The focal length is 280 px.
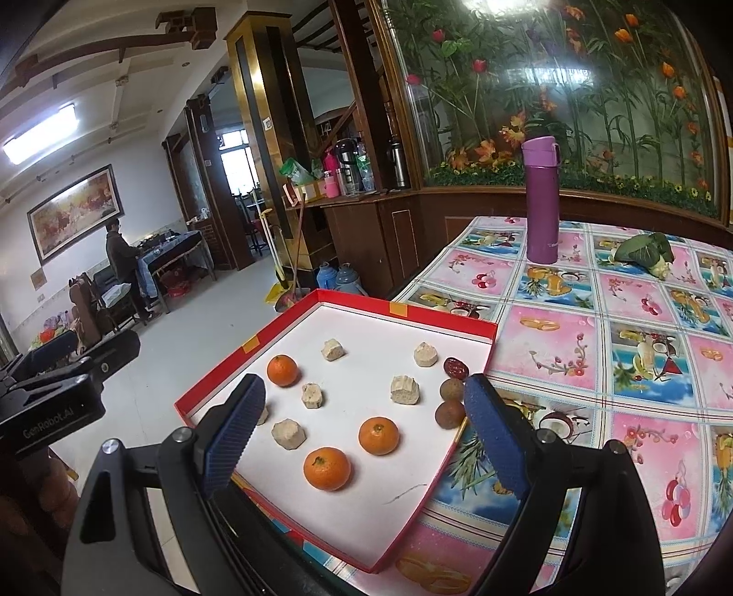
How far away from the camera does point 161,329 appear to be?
248.7cm

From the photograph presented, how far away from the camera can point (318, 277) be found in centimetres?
183.6

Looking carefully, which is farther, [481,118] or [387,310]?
[481,118]

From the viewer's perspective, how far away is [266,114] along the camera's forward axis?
1678 mm

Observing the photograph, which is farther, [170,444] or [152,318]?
[152,318]

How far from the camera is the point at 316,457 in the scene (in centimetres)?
18.0

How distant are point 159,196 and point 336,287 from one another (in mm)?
4112

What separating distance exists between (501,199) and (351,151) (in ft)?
3.374

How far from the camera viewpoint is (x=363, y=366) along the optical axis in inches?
11.79

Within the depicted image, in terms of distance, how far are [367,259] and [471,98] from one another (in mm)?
1124

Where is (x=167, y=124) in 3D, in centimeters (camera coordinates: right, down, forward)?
(-309.8, -281.3, 297.4)

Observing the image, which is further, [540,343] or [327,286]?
[327,286]

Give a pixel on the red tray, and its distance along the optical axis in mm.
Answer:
(414,443), 208 mm

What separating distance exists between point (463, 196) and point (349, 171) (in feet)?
2.675

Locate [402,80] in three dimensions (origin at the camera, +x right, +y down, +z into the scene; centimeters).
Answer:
(20.9, -120.4, 116.9)

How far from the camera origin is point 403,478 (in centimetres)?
18.4

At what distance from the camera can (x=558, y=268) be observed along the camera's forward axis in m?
0.402

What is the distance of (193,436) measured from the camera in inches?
2.70
